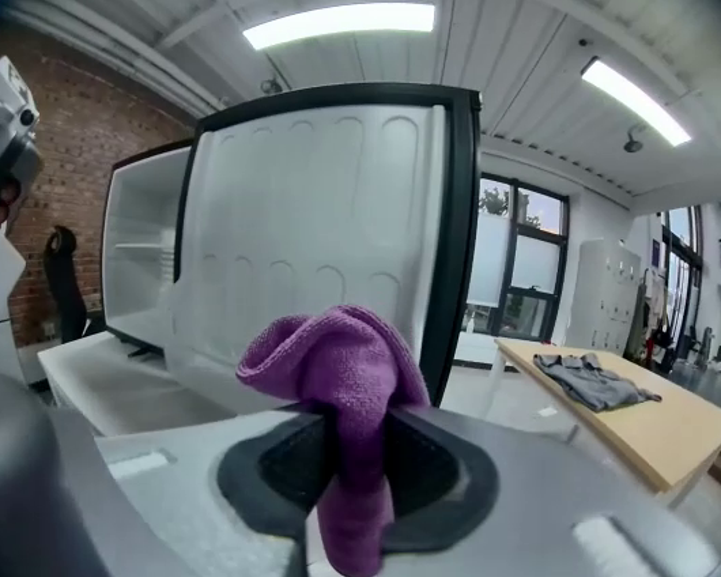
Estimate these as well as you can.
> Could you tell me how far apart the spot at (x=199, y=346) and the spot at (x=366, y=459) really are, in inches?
Roughly 12.3 in in a straight line.
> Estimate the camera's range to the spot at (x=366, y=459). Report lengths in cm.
About 7.8 cm.
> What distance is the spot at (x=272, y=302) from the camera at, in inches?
9.2 in or so.
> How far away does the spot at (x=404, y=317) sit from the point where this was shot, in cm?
That's 20.4 cm.
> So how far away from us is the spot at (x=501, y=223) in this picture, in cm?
Depth: 224.9 cm.
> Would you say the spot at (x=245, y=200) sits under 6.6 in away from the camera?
No.
